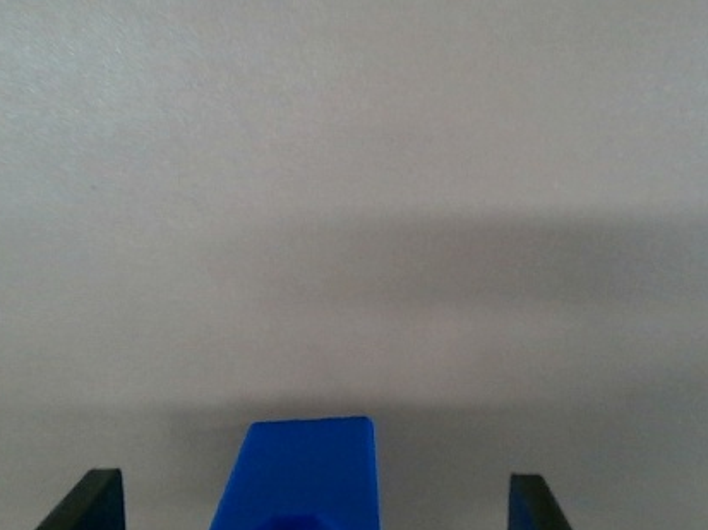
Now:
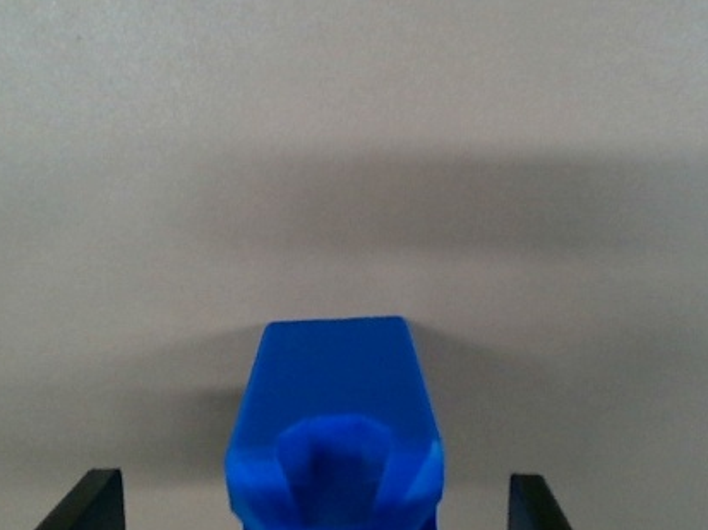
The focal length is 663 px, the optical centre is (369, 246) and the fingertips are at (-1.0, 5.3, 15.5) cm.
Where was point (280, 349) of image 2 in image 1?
[258, 449]
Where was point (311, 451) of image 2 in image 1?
out of view
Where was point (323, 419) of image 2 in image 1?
[286, 515]
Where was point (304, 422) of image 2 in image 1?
[270, 519]
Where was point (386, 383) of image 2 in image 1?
[343, 484]
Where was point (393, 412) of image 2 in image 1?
[345, 513]
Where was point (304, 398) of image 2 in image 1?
[271, 498]
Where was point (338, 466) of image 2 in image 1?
out of view
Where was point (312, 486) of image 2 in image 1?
out of view
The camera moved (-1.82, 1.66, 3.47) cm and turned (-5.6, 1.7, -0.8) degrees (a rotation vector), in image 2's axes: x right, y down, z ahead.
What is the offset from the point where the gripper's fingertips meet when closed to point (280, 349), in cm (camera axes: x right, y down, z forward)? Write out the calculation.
Match in image 1: (258, 449)
Lens distortion: small
Corrected for the turn = (258, 449) rotated by (5.6, -1.7, 0.8) degrees = (238, 379)
Shift in x = 238 - 280 = -42 px
Pixels from centre = 238 - 369 = -131 px
Depth = (focal length · move right - pixels from centre · move ahead) / shift = (663 · (-1.82) - (-131) · 3.47) / (-42) = (-1206.66 - (-454.57)) / (-42) = -752.09 / (-42) = 17.9 cm
Right of the camera = (x - centre x) · depth / focal length = (280 - 369) · 17.9 / 663 = -2.4 cm
Down from the camera = (y - centre y) · depth / focal length = (349 - 246) · 17.9 / 663 = 2.8 cm
From the fingertips = (right, down, depth) - fingertips = (-2.4, 2.8, 17.9) - (-1.0, 5.3, 15.5) = (-1.4, -2.5, 2.4) cm
Would closing now pinch that exact spot? no
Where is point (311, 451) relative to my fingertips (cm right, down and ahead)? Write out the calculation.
Match in image 1: out of view, so can't triangulate
Depth ≈ 14.2 cm
Right of the camera = (x - centre x) · depth / focal length = (311 - 369) · 14.2 / 663 = -1.2 cm
Down from the camera = (y - centre y) · depth / focal length = (451 - 246) · 14.2 / 663 = 4.4 cm
From the fingertips = (right, down, depth) - fingertips = (-1.2, 4.4, 14.2) - (-1.0, 5.3, 15.5) = (-0.2, -0.9, -1.3) cm
Would closing now pinch that exact spot? maybe
